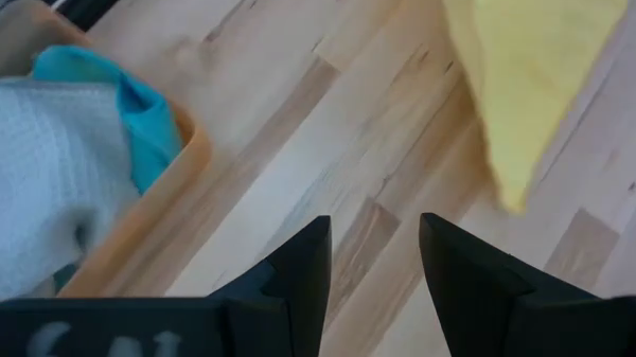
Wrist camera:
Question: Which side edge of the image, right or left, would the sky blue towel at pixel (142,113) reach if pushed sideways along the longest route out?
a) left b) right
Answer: b

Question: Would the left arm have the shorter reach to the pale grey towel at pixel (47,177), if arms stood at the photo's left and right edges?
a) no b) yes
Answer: b

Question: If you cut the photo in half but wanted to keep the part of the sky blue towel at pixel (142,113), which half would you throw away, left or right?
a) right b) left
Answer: a

